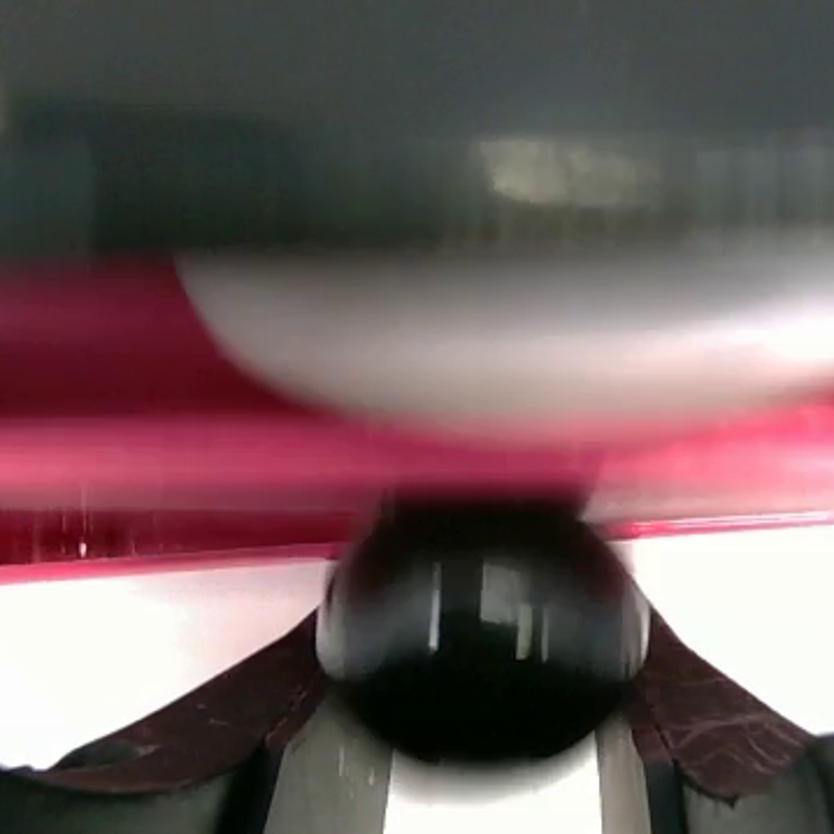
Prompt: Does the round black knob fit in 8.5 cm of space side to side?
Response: Yes.

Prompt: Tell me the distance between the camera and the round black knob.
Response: It's about 9.1 cm away.

